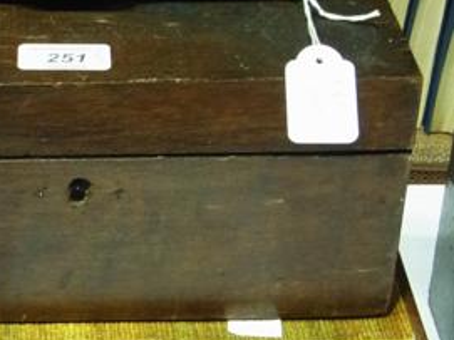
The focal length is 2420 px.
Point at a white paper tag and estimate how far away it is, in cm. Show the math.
Pixel: (322, 97)
Endpoints: (317, 46), (325, 143)
Size in pixels = √((325 - 317)² + (143 - 46)²) = 97 px
Actual size ≈ 4.3 cm
Depth = focal length × actual size / size in pixels = 2420 × 4.3 / 97 = 107.3 cm
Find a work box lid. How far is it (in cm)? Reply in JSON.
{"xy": [49, 113], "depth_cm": 107.5}
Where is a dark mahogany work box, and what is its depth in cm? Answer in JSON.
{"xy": [64, 149], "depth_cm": 108.3}
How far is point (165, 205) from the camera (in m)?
1.10
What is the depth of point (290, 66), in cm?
107.8
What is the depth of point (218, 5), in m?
1.13
